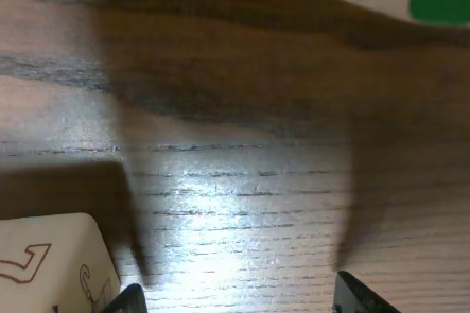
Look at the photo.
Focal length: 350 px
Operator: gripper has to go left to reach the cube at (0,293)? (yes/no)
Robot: Yes.
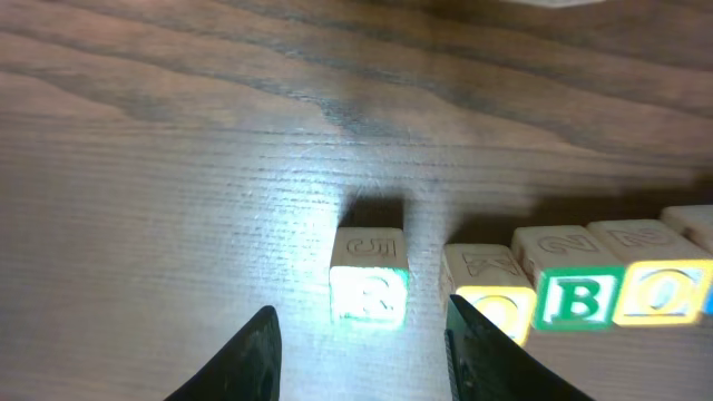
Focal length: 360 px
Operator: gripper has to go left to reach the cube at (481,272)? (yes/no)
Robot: No.
